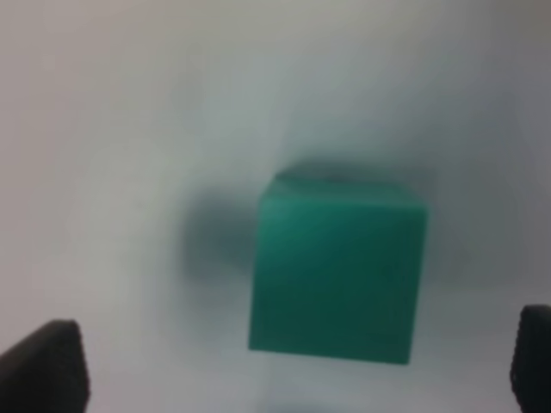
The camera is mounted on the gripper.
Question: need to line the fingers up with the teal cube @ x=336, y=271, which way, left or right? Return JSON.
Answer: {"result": "right"}

